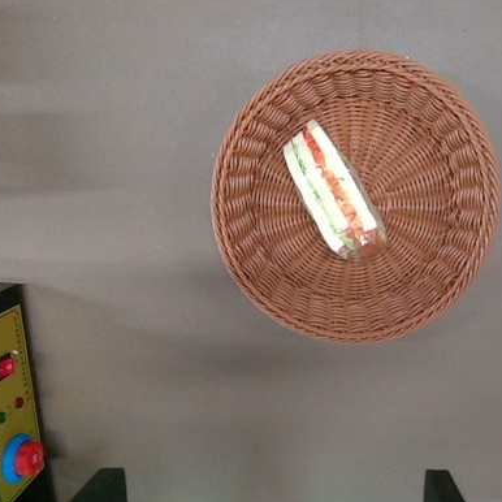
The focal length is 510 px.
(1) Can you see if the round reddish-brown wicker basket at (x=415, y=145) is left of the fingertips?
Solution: nope
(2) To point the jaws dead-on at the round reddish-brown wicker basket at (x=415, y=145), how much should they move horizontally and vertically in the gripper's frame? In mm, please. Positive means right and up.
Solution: 118, 167
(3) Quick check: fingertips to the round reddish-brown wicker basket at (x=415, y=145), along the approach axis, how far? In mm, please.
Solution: 396
